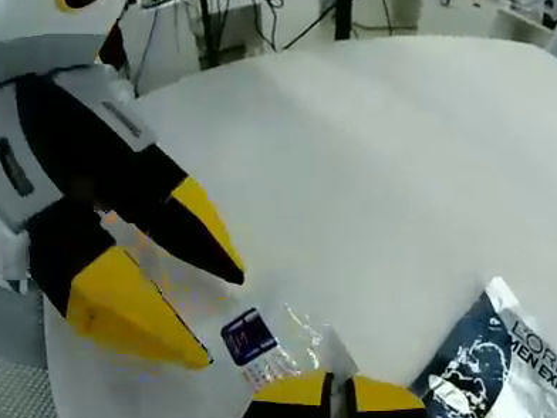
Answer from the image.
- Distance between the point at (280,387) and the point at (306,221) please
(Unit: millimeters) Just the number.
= 105
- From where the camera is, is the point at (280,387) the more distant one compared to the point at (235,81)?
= No.
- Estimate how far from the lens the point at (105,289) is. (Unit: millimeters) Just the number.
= 73
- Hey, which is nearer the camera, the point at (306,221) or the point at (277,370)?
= point at (277,370)
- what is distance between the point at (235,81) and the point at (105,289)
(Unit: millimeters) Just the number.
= 314
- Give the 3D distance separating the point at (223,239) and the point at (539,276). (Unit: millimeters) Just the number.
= 181
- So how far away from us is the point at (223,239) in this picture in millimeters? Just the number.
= 127
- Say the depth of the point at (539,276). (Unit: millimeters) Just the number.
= 127
